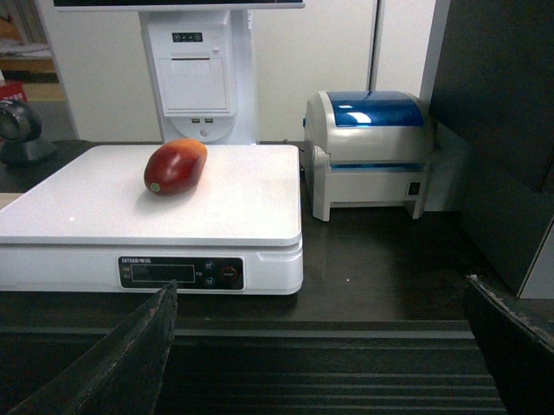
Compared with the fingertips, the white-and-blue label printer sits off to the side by 10.3cm right.
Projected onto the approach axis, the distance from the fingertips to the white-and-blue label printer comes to 39.6cm.
